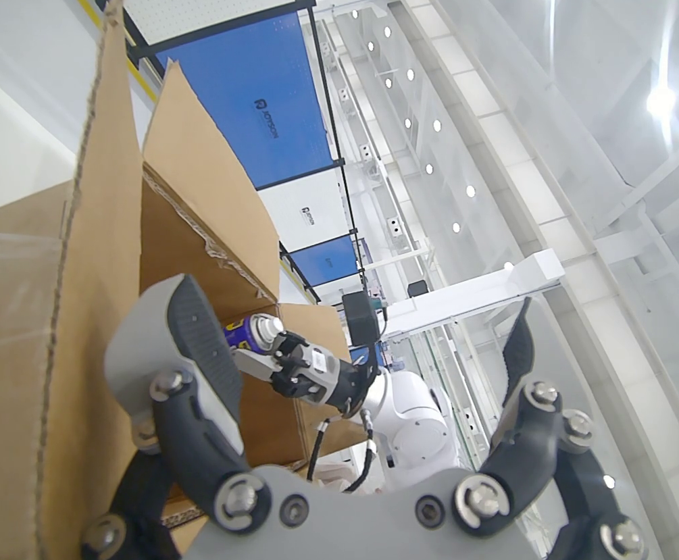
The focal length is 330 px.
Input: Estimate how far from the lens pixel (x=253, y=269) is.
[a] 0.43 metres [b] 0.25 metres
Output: a
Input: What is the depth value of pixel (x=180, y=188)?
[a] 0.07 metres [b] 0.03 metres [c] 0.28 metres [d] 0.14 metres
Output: c
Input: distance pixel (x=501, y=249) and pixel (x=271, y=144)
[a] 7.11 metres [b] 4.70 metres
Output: b
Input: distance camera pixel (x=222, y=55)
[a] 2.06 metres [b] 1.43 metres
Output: a
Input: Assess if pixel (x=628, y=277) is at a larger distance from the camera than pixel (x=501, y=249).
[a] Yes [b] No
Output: b
